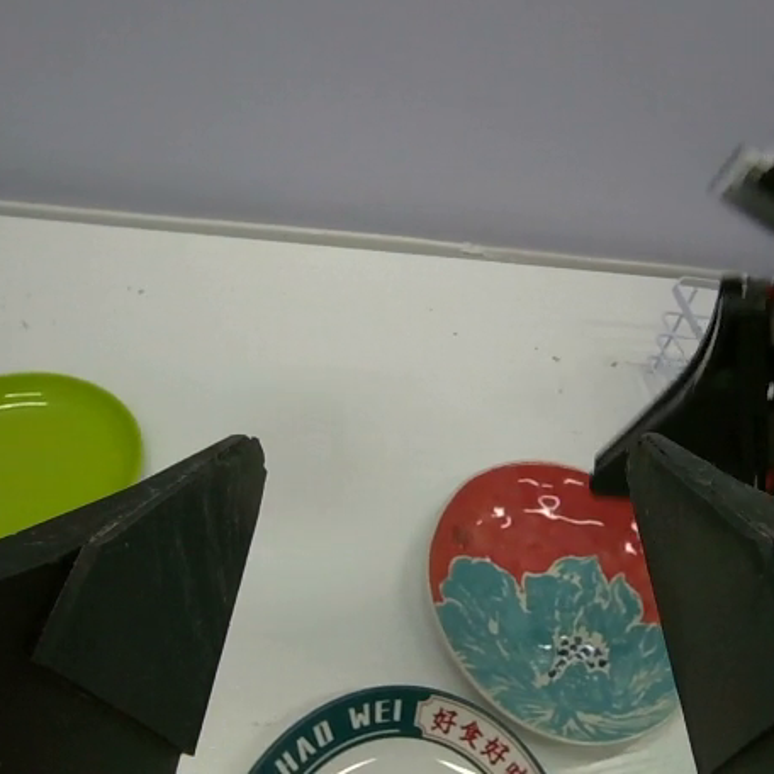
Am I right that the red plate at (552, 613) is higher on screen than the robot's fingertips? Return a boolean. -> False
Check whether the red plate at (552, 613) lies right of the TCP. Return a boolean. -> True
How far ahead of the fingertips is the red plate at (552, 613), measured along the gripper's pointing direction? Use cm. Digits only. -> 8.5
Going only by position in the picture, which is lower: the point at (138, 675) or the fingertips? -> The point at (138, 675)
